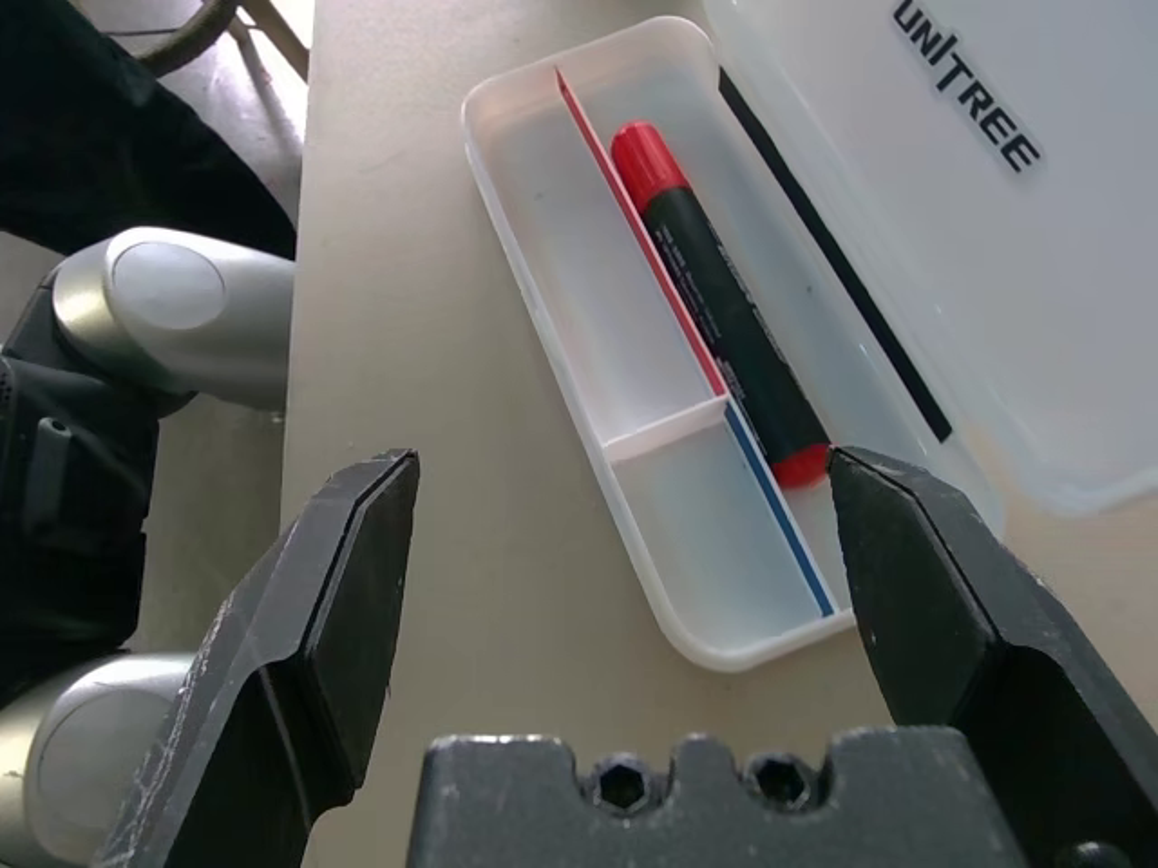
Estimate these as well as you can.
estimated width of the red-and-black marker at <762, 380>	1.6 cm
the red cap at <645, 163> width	1.6 cm
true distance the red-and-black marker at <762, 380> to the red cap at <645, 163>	7.8 cm
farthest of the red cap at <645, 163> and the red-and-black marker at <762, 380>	The red cap
